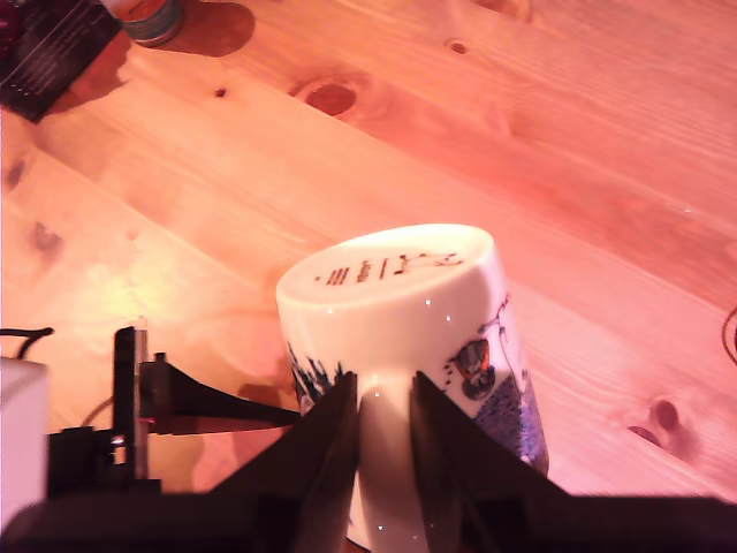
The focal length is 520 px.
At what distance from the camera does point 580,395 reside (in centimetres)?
31.4

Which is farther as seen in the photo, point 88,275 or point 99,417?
point 88,275

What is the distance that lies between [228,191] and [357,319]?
297 mm

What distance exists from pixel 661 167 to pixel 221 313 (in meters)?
0.313

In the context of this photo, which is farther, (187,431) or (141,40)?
(141,40)

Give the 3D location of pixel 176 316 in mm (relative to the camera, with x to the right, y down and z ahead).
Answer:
(-138, 28, 366)

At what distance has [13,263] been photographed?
0.397 m

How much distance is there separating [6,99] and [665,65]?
0.529 metres

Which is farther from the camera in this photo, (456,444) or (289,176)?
(289,176)

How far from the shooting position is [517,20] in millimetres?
406

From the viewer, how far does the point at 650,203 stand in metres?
0.346

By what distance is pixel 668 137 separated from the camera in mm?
359

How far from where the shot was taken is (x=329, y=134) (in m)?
0.397

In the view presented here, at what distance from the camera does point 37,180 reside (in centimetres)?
41.9

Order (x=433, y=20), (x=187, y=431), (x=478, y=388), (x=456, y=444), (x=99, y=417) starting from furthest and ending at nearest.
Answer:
(x=433, y=20) → (x=99, y=417) → (x=187, y=431) → (x=478, y=388) → (x=456, y=444)

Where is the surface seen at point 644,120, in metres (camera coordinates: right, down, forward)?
(0.186, -0.108, 0.365)

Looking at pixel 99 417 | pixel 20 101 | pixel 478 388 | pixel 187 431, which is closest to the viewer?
pixel 478 388

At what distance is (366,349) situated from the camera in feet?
0.413

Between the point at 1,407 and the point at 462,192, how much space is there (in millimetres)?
287

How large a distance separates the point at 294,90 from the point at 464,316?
336 mm

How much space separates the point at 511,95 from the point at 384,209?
0.128 meters

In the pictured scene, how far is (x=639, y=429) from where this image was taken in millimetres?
304

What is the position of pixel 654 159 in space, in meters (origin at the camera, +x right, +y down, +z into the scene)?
(0.188, -0.078, 0.355)
